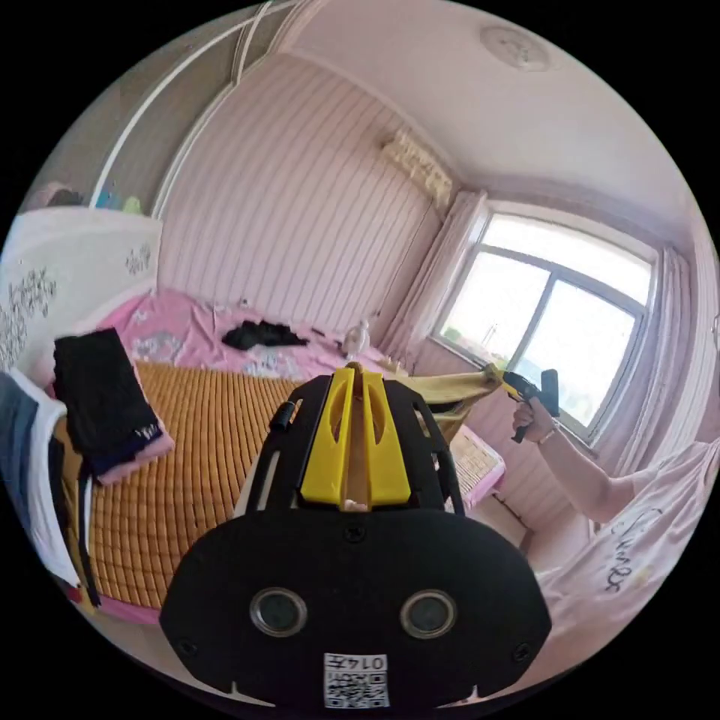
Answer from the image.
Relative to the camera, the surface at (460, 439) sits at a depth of 60.0 inches.
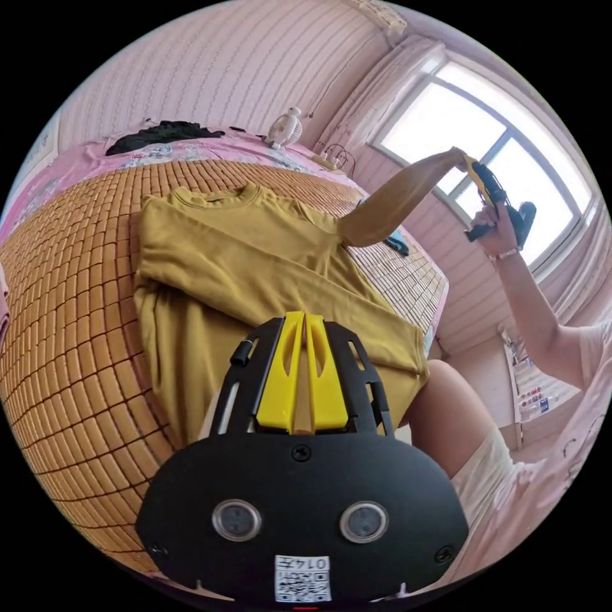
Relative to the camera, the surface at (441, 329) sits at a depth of 68.6 inches.
